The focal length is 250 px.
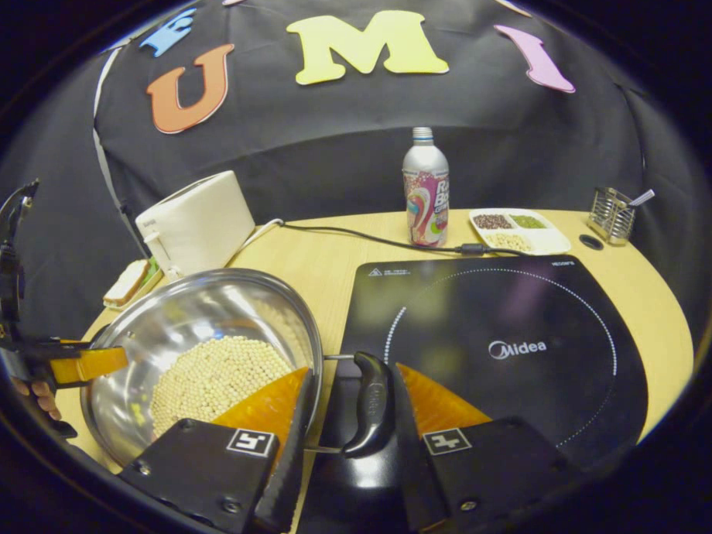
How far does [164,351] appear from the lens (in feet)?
0.68

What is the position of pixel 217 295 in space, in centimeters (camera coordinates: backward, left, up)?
(-24.1, 15.2, -3.4)

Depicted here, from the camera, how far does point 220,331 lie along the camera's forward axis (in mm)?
236

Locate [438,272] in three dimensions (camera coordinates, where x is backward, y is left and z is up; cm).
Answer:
(-25.1, -8.7, -0.7)

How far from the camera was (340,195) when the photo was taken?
611mm

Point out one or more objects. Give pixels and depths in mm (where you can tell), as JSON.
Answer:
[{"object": "divided dish", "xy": [520, 229], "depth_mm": 357}, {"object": "wire holder", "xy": [611, 213]}, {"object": "bottle", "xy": [426, 186], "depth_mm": 316}, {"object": "pot", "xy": [190, 314], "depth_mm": 236}, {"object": "black induction cooktop", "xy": [516, 330], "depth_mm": 165}, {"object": "black cable", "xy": [375, 238]}]

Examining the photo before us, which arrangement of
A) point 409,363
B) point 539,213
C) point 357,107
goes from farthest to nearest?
point 357,107, point 539,213, point 409,363

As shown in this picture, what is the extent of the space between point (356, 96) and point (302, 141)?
0.18 meters

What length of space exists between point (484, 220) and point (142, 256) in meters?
0.84

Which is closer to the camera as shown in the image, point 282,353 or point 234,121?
point 282,353

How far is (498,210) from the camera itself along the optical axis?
0.43m

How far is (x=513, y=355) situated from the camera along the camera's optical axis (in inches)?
5.79

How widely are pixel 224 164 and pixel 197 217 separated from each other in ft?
1.07

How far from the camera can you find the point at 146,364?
0.19 meters

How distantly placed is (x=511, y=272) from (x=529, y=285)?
1.18 inches

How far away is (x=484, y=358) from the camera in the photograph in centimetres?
15.3

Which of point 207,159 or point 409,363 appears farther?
point 207,159

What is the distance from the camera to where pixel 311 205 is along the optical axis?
632 millimetres
